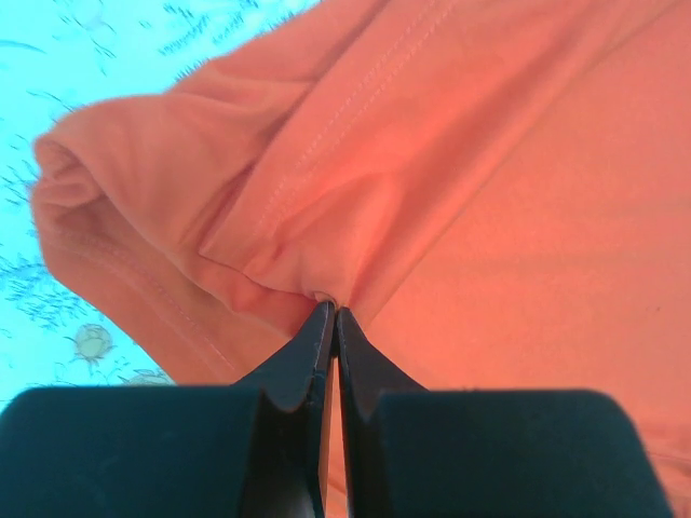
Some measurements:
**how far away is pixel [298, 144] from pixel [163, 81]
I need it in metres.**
0.07 m

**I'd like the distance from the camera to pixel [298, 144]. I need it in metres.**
0.16 m

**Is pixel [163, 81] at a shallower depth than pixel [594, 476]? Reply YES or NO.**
NO

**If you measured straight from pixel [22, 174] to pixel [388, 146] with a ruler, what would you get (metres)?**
0.16 m

